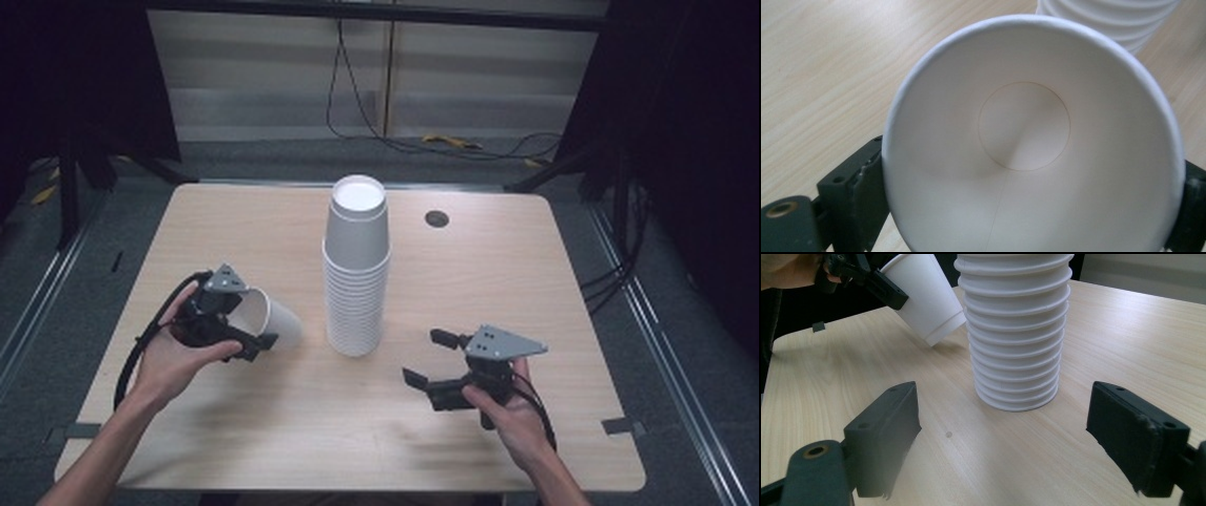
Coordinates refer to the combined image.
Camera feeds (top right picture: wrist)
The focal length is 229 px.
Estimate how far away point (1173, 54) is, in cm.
21.5
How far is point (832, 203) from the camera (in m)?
0.053
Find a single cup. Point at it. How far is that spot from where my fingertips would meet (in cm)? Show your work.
Where the fingertips would meet: at (1002, 141), depth: about 11.4 cm
Single cup: at (1034, 152), depth: about 10.2 cm
Forward = object depth - fingertip depth = 10.2 - 11.4 = -1.2 cm
Right of the fingertips: about 1.3 cm
Down from the fingertips: about 0.4 cm
Distance = sqrt(forward^2 + right^2 + down^2) = sqrt((-1.2)^2 + 1.3^2 + 0.4^2) = 1.8 cm
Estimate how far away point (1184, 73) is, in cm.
20.6
